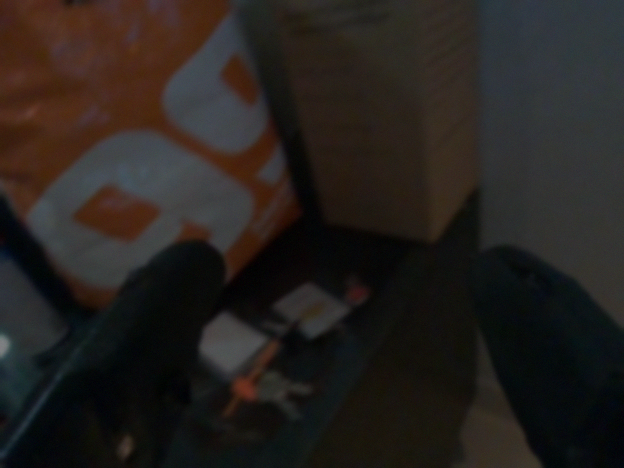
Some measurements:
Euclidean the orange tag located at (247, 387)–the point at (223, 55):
35.7 cm
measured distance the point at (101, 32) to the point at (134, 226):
18.0 cm
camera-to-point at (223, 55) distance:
43.4 cm
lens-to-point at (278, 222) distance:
54.9 cm
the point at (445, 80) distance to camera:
42.7 cm
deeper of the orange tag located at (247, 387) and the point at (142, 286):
the orange tag located at (247, 387)
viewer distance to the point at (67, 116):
34.6 cm
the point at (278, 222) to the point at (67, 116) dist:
27.8 cm
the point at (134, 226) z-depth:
39.7 cm
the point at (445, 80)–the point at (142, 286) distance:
43.7 cm
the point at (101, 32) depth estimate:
34.8 cm
